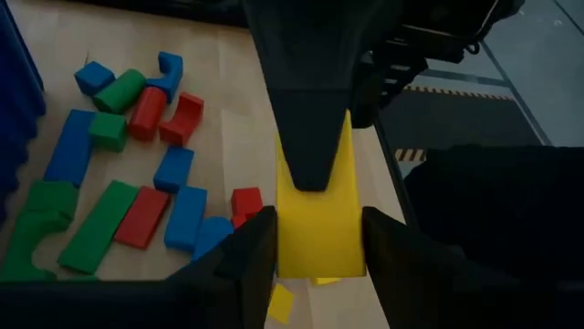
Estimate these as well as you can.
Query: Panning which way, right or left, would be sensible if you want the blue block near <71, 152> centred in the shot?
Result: left
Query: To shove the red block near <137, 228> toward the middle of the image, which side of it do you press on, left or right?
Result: left
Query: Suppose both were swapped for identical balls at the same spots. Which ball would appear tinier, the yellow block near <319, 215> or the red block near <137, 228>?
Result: the red block
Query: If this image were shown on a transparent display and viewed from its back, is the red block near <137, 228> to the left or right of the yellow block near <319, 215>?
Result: right
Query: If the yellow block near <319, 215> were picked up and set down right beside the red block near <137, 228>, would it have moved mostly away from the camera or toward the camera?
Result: away from the camera
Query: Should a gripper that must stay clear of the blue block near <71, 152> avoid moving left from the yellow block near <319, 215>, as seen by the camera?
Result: yes
